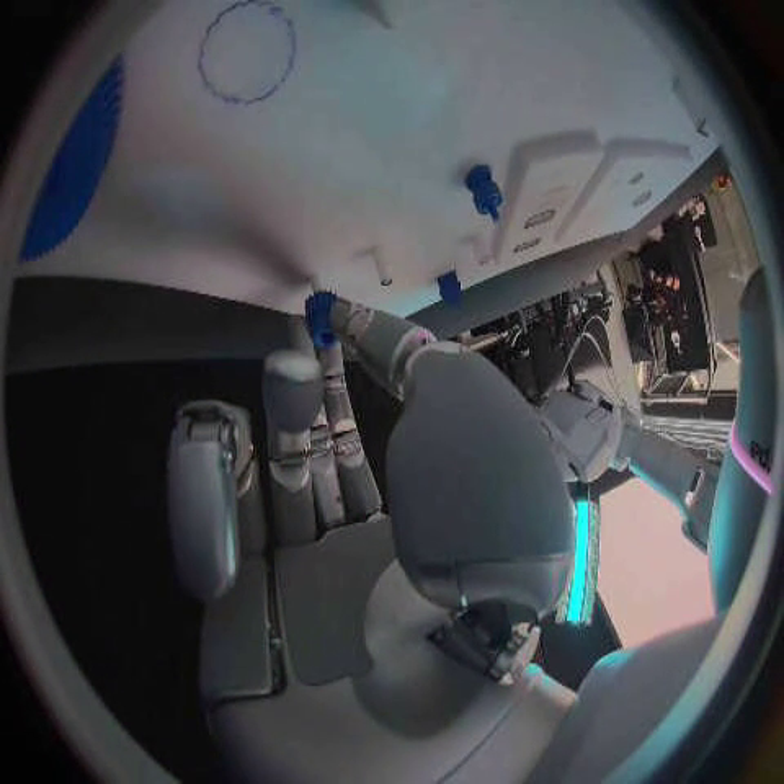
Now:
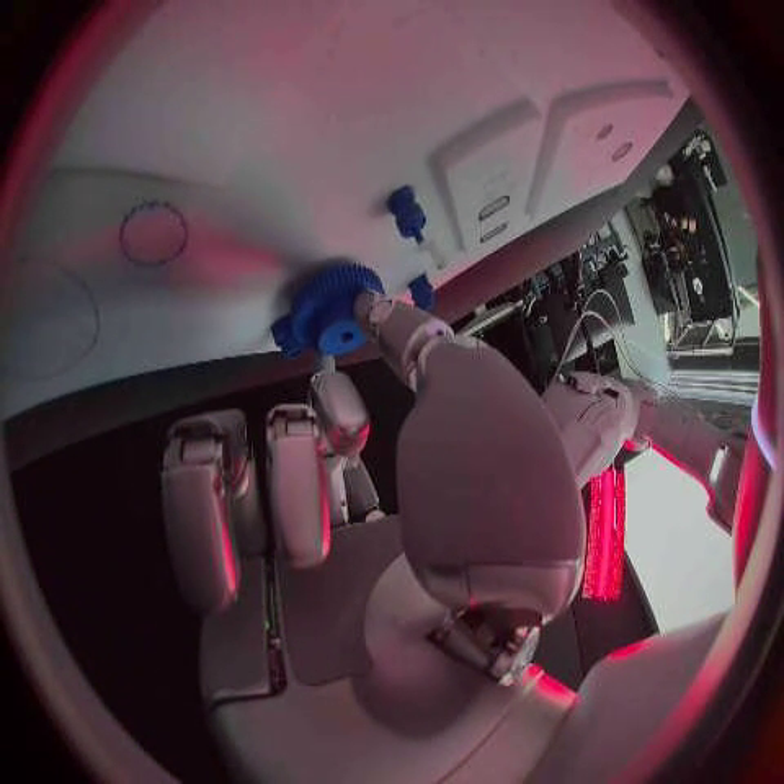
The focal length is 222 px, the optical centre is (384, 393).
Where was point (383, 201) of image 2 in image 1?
[469, 169]
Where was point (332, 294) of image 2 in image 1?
moved
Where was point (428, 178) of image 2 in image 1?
[506, 168]
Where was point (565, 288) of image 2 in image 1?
[553, 324]
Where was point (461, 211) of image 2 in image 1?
[517, 211]
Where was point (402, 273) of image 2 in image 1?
[434, 264]
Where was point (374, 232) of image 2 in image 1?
[445, 201]
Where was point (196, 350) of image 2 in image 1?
[207, 276]
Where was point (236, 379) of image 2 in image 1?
[233, 342]
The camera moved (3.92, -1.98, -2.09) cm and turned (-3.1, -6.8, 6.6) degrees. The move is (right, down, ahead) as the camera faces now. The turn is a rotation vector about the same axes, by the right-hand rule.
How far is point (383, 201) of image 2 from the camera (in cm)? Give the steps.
Same point in image 1: (469, 169)
Lens distortion: too large to triangulate
Estimated depth ≈ 9.1 cm
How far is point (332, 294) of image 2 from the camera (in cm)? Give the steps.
Same point in image 1: it moved, so can't triangulate
Estimated depth ≈ 11.8 cm
